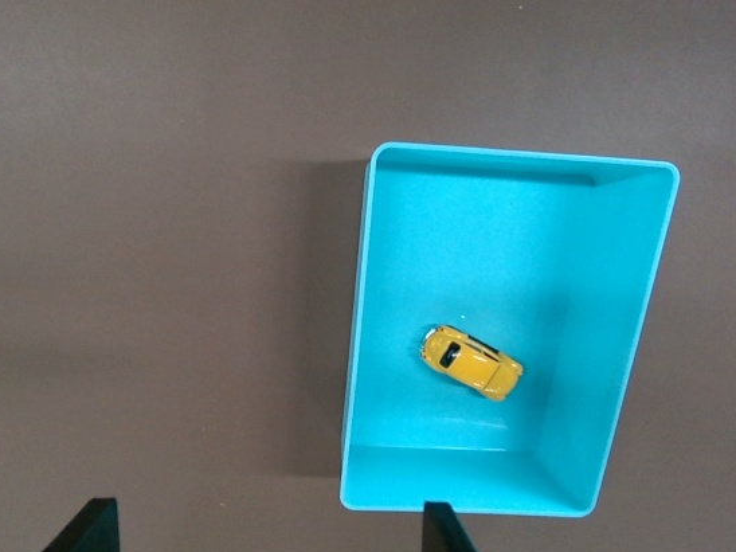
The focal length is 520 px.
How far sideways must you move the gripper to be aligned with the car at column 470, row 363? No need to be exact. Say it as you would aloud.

right by one hundred seventy-one millimetres

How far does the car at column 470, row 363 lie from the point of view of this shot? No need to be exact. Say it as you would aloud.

five hundred four millimetres

